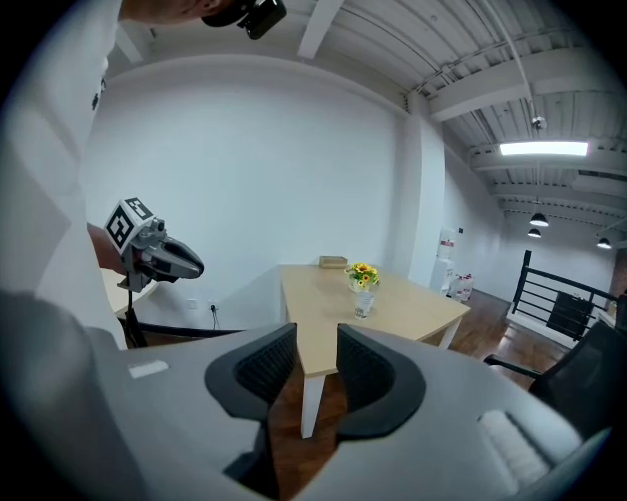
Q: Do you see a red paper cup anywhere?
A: no
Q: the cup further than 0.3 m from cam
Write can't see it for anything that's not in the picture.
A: yes
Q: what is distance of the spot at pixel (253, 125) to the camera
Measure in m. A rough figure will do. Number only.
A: 1.0
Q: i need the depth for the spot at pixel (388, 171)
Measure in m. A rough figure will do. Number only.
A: 1.4
